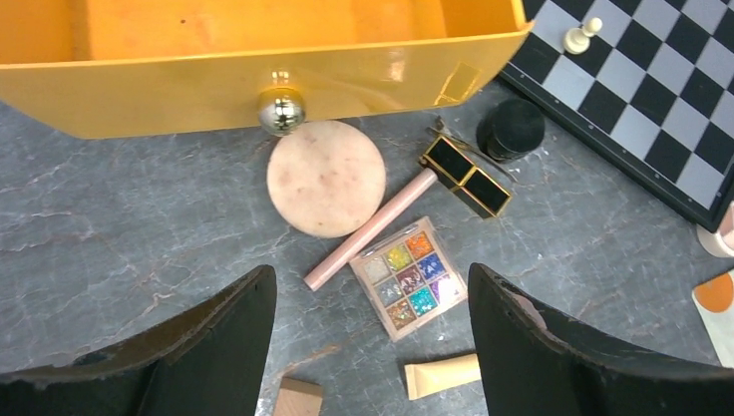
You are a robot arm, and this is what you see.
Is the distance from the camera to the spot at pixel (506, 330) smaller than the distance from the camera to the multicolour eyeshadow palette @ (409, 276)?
yep
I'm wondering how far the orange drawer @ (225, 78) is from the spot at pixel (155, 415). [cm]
14.5 cm
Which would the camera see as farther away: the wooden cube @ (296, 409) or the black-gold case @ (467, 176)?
the black-gold case
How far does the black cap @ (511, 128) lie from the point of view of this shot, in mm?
329 mm
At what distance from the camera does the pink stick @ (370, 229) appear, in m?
0.324 m
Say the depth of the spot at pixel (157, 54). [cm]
23.4 cm
